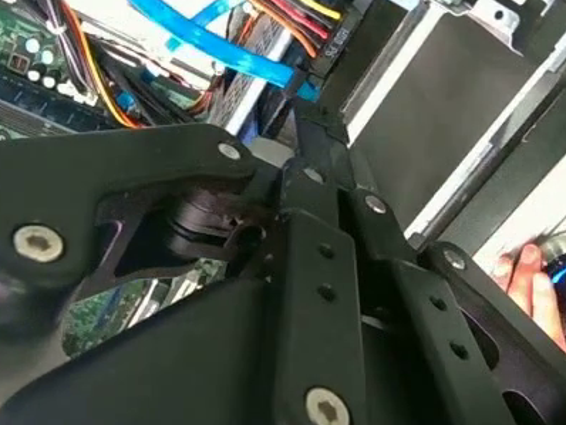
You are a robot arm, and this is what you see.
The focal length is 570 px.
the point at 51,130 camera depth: 33.0 cm
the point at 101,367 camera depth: 6.4 cm
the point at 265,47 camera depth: 21.7 cm
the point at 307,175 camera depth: 12.5 cm
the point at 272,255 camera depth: 9.2 cm
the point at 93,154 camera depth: 9.0 cm
